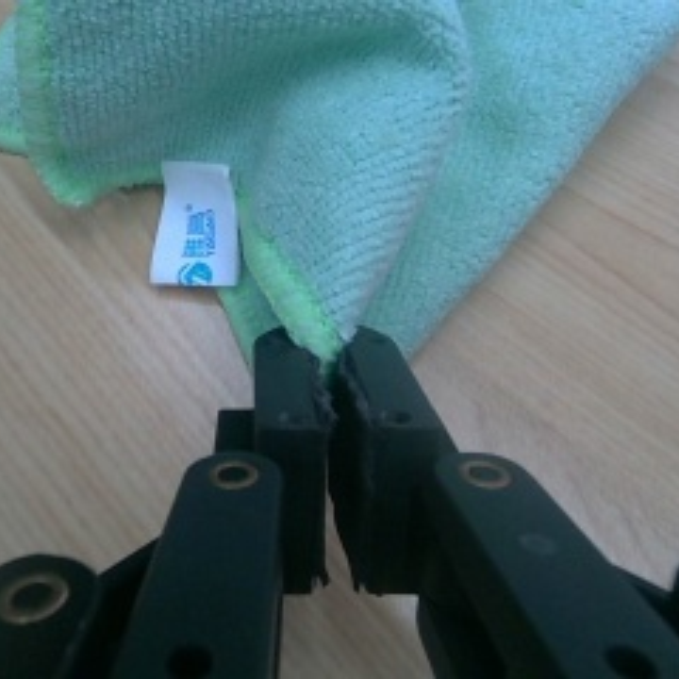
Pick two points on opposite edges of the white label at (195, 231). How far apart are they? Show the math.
True size ≈ 2.9 cm
Opposite edges: (195, 162), (195, 287)
Size in pixels = 287 − 162 = 125 px
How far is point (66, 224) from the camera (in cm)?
15.2
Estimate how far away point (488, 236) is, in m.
0.11
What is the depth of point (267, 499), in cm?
6.5
